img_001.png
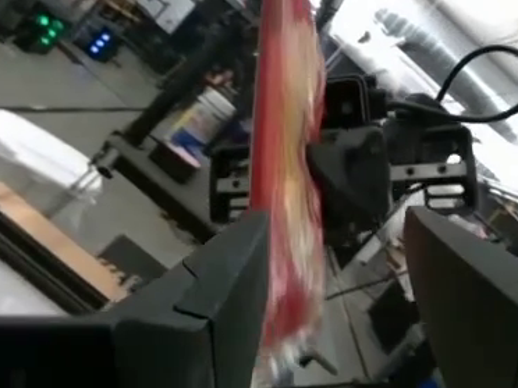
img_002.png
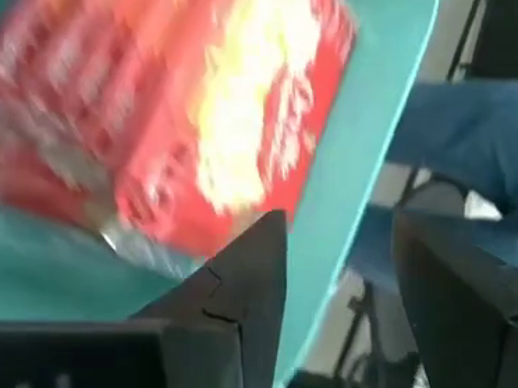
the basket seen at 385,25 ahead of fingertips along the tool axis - 18 centimetres.
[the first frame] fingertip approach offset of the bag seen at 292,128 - 9 centimetres.
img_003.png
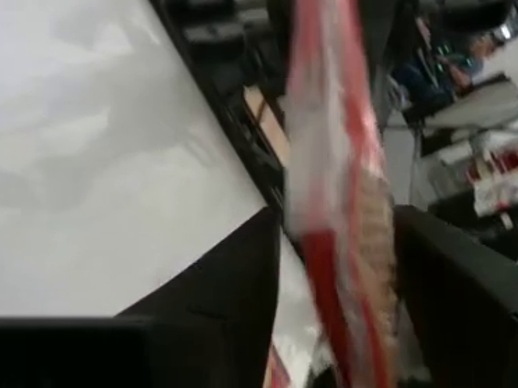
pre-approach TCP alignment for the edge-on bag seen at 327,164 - Left 0 centimetres and up 2 centimetres.
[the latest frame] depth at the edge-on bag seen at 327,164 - 9 centimetres.
